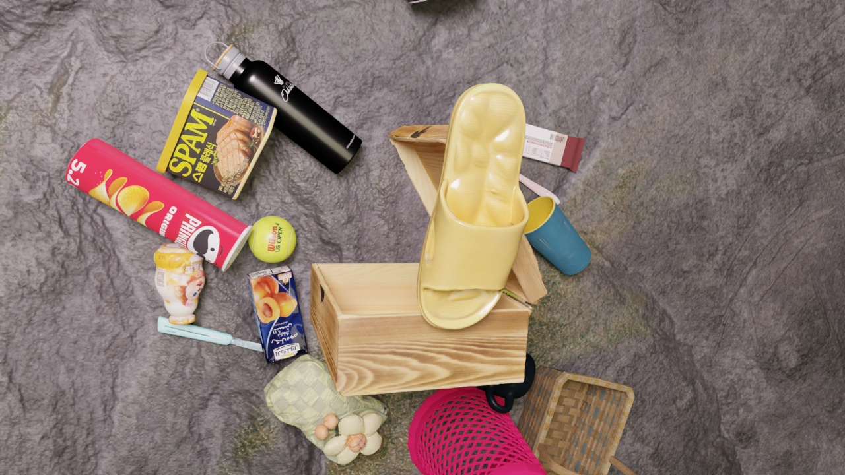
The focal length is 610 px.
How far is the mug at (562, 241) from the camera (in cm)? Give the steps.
Edges: (528, 202), (579, 272)
Real size across the line of sight ≈ 13.8 cm
Apparent size = sqrt((579 - 528)^2 + (272 - 202)^2) = 87 px
Depth = focal length * real size / apparent size = 610 * 13.8 / 87 = 96.8 cm
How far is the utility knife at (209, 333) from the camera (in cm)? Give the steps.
Edges: (157, 323), (262, 351)
Real size across the line of sight ≈ 15.7 cm
Apparent size = sqrt((262 - 157)^2 + (351 - 323)^2) = 109 px
Depth = focal length * real size / apparent size = 610 * 15.7 / 109 = 87.9 cm
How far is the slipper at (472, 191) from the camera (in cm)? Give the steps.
Edges: (505, 85), (452, 329)
Real size across the line of sight ≈ 25.7 cm
Apparent size = sqrt((505 - 452)^2 + (329 - 85)^2) = 250 px
Depth = focal length * real size / apparent size = 610 * 25.7 / 250 = 62.7 cm
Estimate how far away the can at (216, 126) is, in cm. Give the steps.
Edges: (237, 89), (190, 181)
Real size across the line of sight ≈ 13.2 cm
Apparent size = sqrt((237 - 190)^2 + (181 - 89)^2) = 103 px
Depth = focal length * real size / apparent size = 610 * 13.2 / 103 = 78.2 cm
